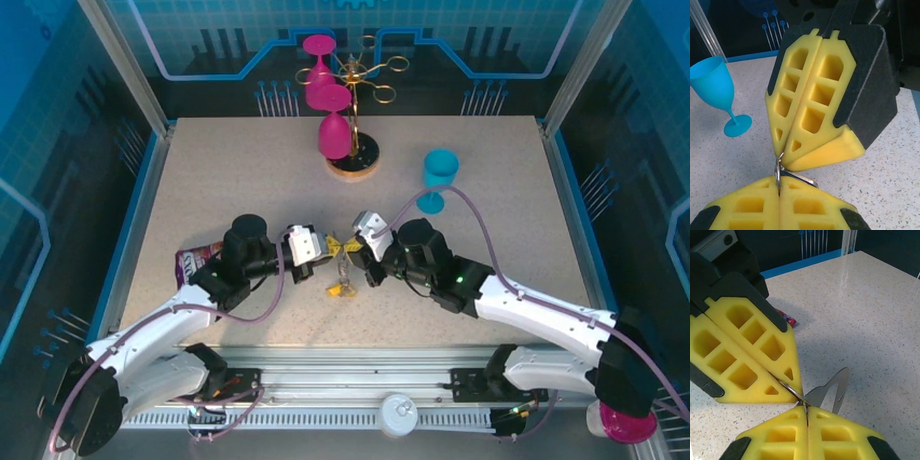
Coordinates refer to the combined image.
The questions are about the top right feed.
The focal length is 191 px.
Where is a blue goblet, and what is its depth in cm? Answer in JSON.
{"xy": [716, 90], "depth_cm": 36.4}
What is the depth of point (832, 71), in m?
0.08
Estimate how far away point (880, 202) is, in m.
0.26
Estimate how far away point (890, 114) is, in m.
0.10
